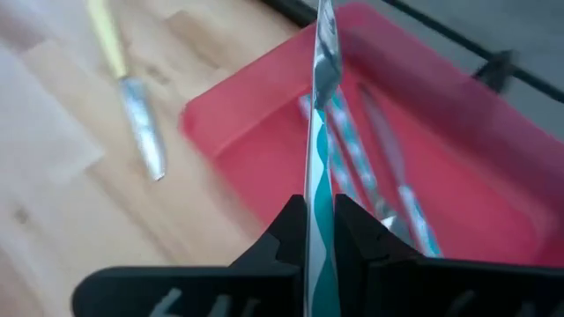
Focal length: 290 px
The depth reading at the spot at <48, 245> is 209mm.
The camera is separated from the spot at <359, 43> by 245mm.
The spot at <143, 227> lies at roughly 219mm from the camera.
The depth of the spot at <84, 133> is 251mm.
